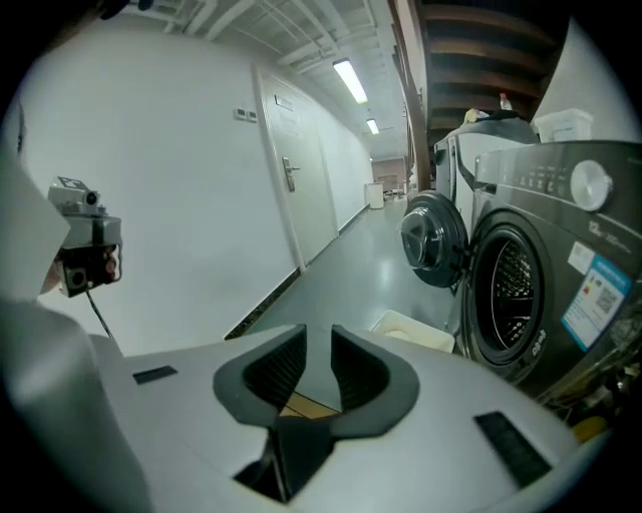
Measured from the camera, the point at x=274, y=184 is one hundred nineteen centimetres away.
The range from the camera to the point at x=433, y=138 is one hundred twenty-six centimetres.
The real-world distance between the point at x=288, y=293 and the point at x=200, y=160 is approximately one hundred seventeen centimetres.
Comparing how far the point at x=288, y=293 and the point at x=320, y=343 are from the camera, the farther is the point at x=288, y=293.
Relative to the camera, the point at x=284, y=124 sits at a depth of one hundred twenty-two centimetres.
